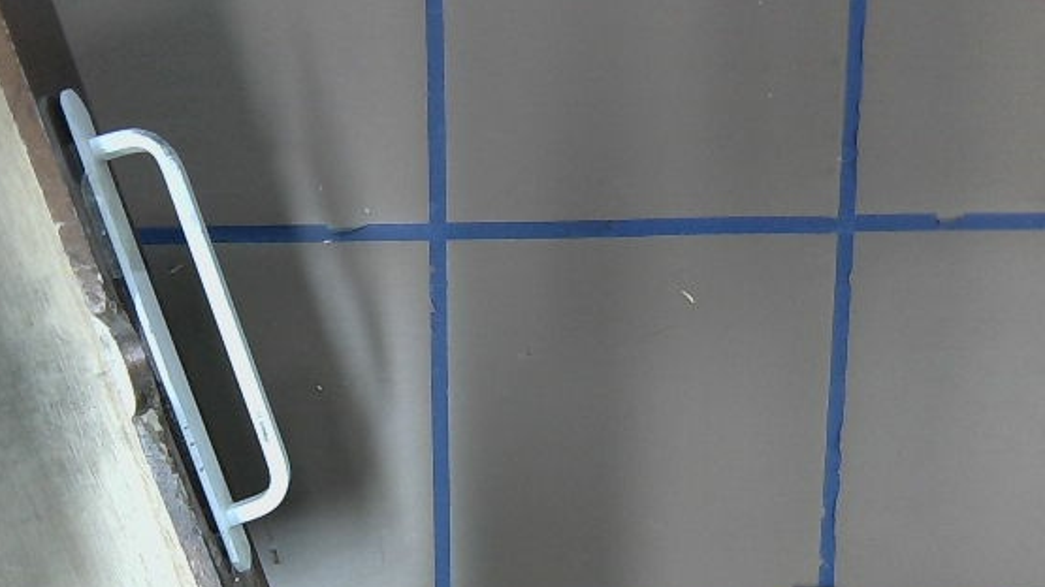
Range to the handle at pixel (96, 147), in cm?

Depth: 34.7cm.

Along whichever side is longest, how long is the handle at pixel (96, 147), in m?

It's about 0.168m long.

